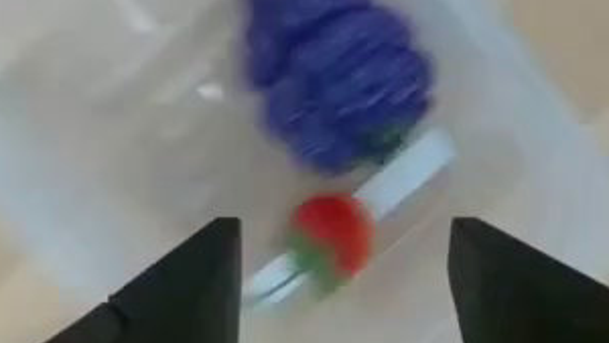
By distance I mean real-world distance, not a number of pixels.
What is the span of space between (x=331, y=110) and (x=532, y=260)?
0.275 ft

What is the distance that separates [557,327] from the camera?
74mm

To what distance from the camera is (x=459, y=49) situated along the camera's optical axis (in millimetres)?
212

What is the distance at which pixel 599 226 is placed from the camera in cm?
22.4

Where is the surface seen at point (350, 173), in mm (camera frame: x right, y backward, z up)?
(15, -215, 0)

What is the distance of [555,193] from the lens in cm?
22.1

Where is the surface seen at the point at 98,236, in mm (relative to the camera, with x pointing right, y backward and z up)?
(-67, -212, -21)

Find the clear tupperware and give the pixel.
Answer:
[23,70]

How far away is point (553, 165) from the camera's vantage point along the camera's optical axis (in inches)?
8.64

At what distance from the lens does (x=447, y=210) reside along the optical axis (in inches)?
8.64

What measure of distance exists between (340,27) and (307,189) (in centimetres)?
6.6

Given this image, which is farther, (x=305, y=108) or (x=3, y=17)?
(x=3, y=17)

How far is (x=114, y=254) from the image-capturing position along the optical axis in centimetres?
21.3

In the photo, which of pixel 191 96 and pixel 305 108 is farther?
pixel 191 96

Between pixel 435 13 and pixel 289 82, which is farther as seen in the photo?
pixel 435 13

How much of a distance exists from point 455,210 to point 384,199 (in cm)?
2.4

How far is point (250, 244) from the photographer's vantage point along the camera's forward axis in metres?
0.22

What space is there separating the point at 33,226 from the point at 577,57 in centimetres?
18.5
